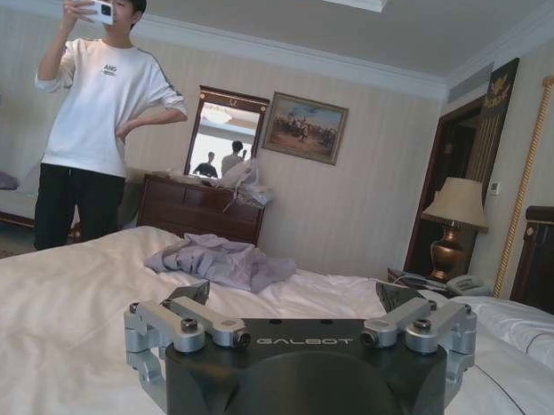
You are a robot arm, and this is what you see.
Which is nearer in depth, point (301,293) or the bed seen at (68,294)? Answer: It's the bed seen at (68,294).
How long would a straight line from point (331,218) to point (301,293) be, in feet? No need to be exact. Answer: roughly 8 feet
Please report the distance between the lens and point (260,91). (Unit: feet) No need to be exact. Answer: I'd say 12 feet.
What's the depth to point (480,401), in feet? No need to be exact. Answer: About 2 feet from the camera.
What's the distance to point (49,230) from the camera position, in feet? No need to be exact. Answer: Looks like 5 feet.
Along the viewing direction, how far away is point (267,55), in feet? No need to be exact. Answer: Looks like 12 feet.
Next, the distance between point (267,55) and the bed seen at (68,294). (Unit: feet) No need to be exact. Answer: Looks like 11 feet.
